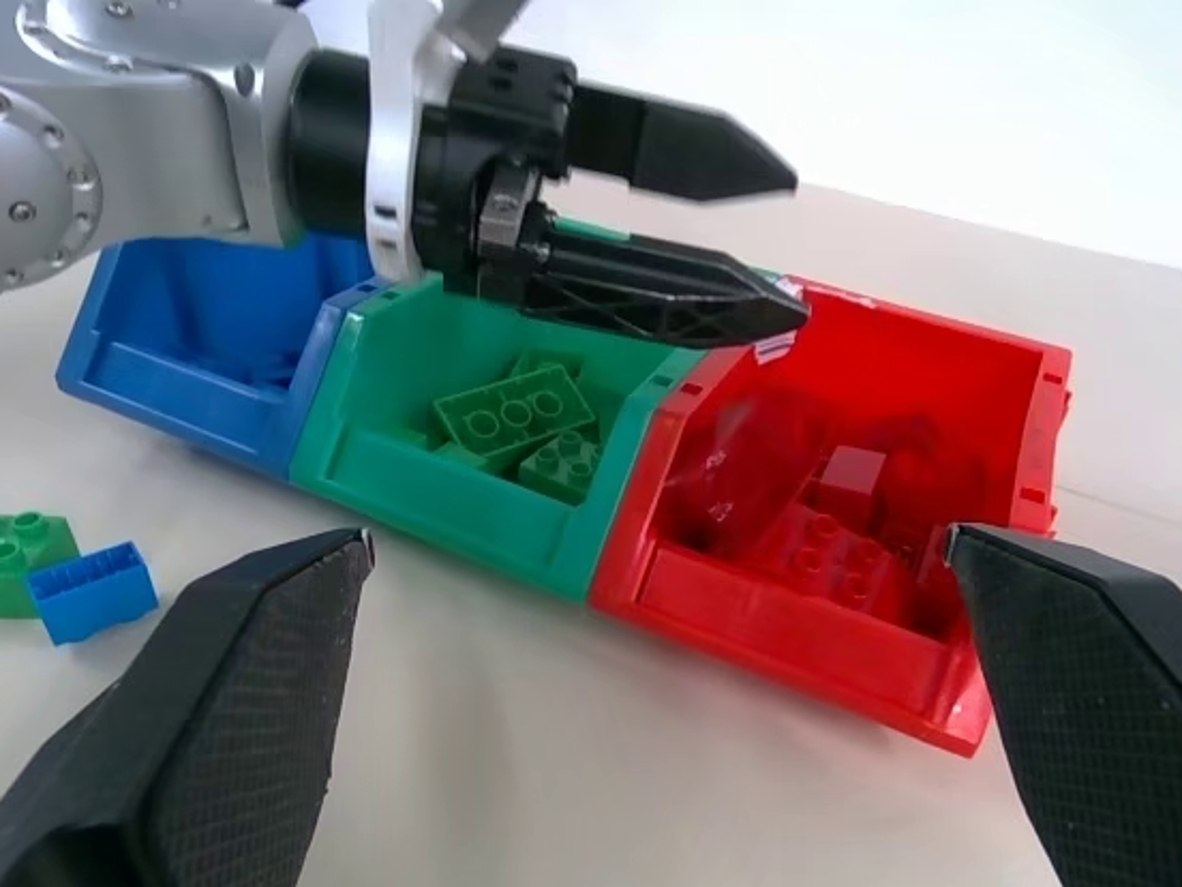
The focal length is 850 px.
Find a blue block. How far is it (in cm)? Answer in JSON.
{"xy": [101, 590], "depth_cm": 26.6}
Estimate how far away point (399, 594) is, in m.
0.29
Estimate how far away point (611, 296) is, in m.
0.22
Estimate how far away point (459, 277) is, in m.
0.22
